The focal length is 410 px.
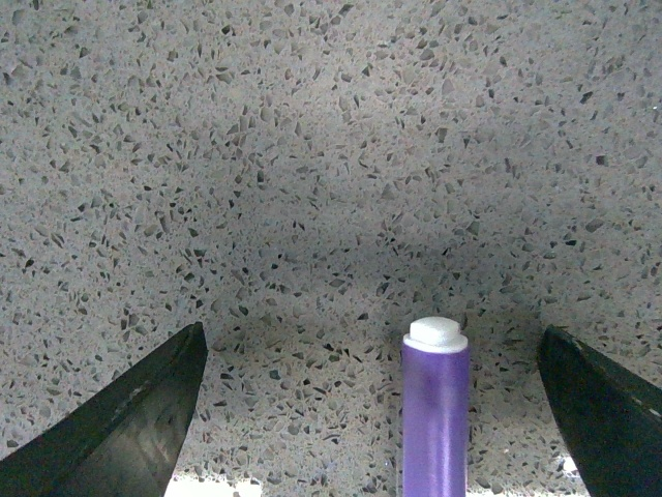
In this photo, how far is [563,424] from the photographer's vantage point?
0.09 metres

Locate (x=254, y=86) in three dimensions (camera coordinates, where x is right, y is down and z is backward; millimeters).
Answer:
(-20, -45, -109)

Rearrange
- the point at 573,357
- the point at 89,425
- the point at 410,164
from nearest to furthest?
the point at 89,425 < the point at 573,357 < the point at 410,164

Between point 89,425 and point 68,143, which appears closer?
point 89,425

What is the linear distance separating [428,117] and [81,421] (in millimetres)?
100

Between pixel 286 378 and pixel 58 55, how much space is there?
0.11 m

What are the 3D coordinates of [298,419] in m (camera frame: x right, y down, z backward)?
(-0.009, 0.045, -0.112)

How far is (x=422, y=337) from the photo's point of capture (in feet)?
0.32

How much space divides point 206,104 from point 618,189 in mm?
110

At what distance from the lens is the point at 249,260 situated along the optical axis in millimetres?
111

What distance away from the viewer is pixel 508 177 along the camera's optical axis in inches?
4.21

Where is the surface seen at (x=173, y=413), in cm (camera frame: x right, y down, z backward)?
(-3.2, 3.2, -8.3)

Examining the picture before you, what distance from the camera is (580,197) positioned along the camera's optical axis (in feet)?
0.35

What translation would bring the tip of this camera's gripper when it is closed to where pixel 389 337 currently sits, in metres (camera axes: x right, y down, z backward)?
(0.007, 0.001, -0.008)

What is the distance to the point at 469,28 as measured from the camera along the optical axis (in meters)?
0.11

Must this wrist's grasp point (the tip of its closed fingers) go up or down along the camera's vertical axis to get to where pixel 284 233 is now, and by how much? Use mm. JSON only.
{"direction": "up", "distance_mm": 27}

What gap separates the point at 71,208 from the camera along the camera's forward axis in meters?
0.11

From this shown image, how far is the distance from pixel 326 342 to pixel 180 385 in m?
0.04

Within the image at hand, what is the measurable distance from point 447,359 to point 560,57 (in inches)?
3.24

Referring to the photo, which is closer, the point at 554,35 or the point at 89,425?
the point at 89,425

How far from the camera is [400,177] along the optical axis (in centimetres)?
10.8

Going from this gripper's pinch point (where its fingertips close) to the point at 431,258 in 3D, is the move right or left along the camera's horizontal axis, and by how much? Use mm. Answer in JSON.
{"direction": "right", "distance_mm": 18}

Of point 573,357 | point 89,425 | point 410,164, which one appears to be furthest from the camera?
point 410,164

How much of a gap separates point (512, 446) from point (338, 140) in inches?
3.67

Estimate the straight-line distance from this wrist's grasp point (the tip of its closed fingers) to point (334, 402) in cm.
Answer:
2.3

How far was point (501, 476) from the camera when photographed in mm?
109
